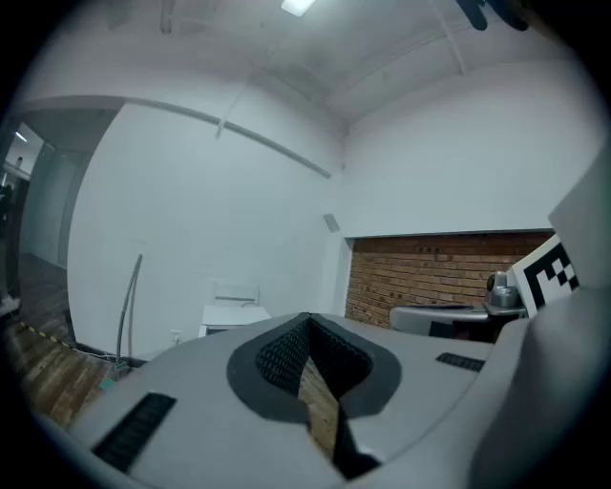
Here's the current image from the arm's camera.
(1) Camera-to-pixel (328, 142) range?
A: 2.1ft B: 5.1ft C: 3.3ft
Solution: B
(2) Am I right that pixel (187, 229) is closer to the camera than pixel (387, 274), or not?
A: No B: Yes
Solution: B
(3) Let me know the depth of pixel (367, 272).
A: 2.8ft B: 4.5ft
Solution: B
(4) Let me check the distance from pixel (387, 274) to pixel (314, 244).
A: 3.7ft B: 1.2ft C: 2.5ft D: 1.7ft
Solution: C
(5) I want to know how far pixel (269, 117) is from the camera.
A: 1.0ft B: 1.9ft C: 3.6ft D: 0.6ft
Solution: C
